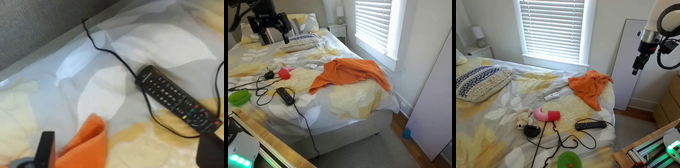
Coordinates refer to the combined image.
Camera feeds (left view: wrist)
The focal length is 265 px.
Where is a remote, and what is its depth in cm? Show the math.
Location: (178, 99)
Endpoints: (140, 72), (215, 131)
Span in the image = sqrt((215 - 140)**2 + (131 - 72)**2) = 95 px
Real span ~ 21.1 cm
Distance = focal length * real span / span in the image = 265 * 21.1 / 95 = 58.9 cm
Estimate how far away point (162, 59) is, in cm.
53.7
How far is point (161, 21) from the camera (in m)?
0.54
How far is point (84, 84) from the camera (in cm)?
56.2
